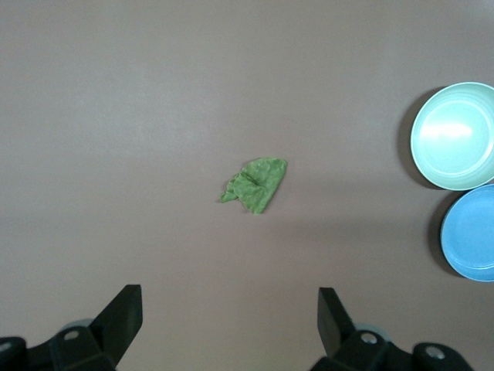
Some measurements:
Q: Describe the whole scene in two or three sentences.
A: A crinkled green leaf lies near the middle of a plain greyish-brown surface. Two round dishes, one mint green and one blue, sit at the right edge, partly cut off by the frame. Black gripper parts reach in from the bottom left and bottom right.
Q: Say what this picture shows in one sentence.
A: The picture shows a leafy green piece and two coloured dishes on a plain surface, with black gripper fingers at the bottom.
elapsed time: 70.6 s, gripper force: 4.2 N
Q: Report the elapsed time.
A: 70.6 s
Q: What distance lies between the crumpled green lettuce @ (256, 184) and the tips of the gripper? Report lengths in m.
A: 0.416 m
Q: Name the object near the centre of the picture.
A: It is a crinkled green leaf that looks like a piece of lettuce.
